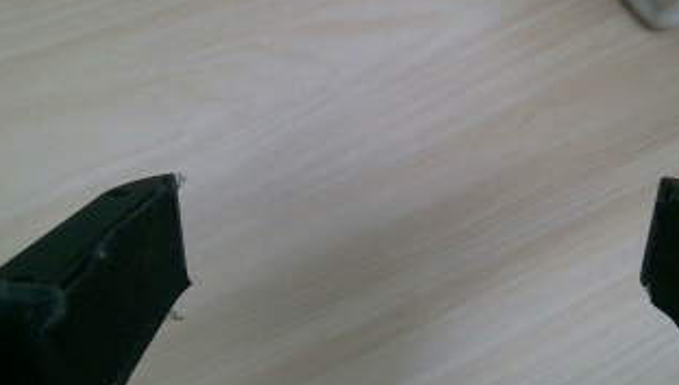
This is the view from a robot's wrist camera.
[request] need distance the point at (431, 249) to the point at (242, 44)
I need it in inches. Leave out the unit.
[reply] 4.6
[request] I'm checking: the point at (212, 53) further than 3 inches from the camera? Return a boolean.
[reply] True
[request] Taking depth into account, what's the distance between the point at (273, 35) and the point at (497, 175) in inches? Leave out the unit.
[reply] 4.4
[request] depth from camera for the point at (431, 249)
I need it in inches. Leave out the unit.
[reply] 7.2
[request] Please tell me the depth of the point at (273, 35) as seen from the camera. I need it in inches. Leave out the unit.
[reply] 8.0
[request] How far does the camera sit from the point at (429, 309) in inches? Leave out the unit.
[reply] 7.0
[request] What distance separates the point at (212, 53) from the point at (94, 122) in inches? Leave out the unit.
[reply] 2.1
